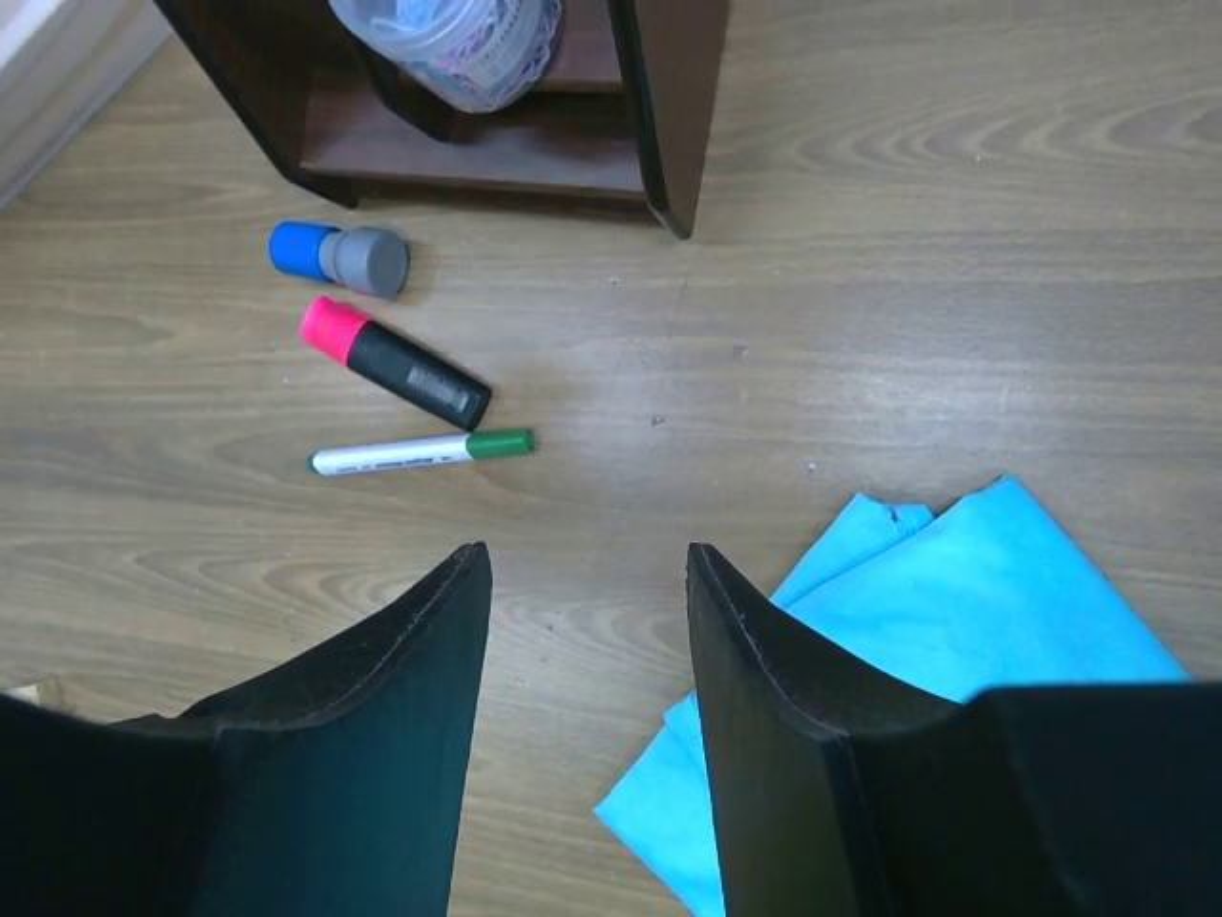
narrower than 6 centimetres, the pink-capped black marker? Reply YES or NO. -> YES
Give the depth of the green cap relative to the camera. Measure in centimeters. A rough figure will do. Write numbers in words. -> thirty-five centimetres
How far away from the viewer does the pink-capped black marker sit (centimeters)? A rough figure will do. Write numbers in words. -> thirty-seven centimetres
